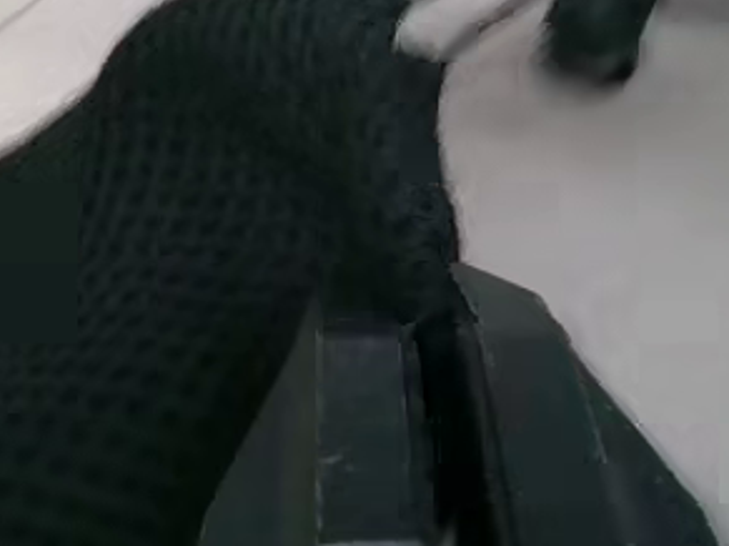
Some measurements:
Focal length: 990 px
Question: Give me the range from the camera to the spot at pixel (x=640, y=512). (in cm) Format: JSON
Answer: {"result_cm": 6.6}

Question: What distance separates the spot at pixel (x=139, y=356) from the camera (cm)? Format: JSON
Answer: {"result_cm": 10.6}

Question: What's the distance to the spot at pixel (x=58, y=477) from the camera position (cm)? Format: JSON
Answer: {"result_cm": 10.4}

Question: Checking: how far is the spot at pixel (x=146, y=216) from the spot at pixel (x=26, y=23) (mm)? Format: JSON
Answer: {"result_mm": 136}

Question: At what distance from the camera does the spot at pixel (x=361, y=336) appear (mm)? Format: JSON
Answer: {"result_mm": 77}

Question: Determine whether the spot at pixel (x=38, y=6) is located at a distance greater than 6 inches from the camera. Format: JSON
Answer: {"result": true}

